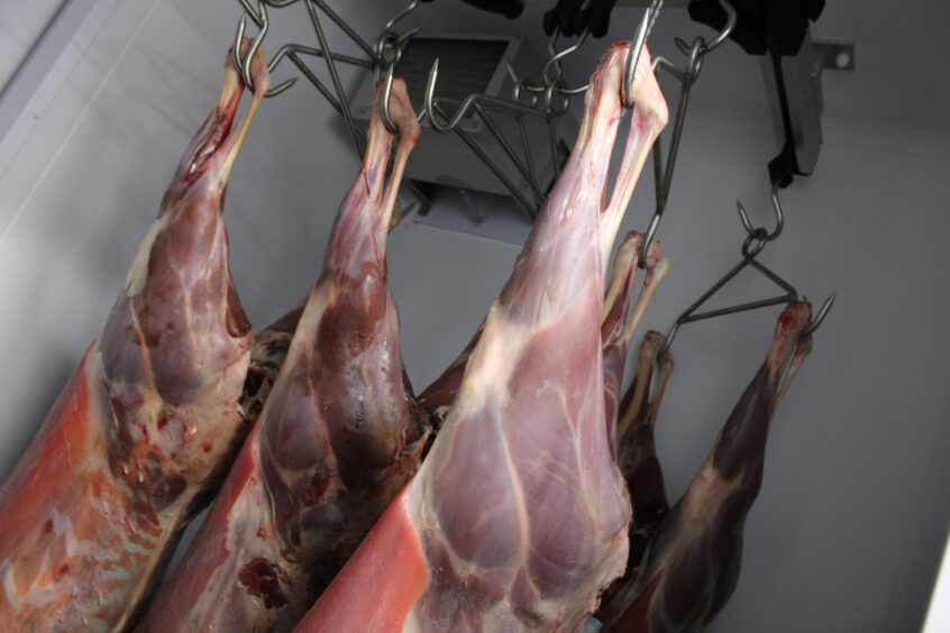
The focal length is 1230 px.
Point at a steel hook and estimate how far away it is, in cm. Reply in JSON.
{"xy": [635, 58], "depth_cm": 108.9}
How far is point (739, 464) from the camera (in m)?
1.50
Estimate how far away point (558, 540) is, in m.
1.17
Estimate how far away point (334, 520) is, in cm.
138.3
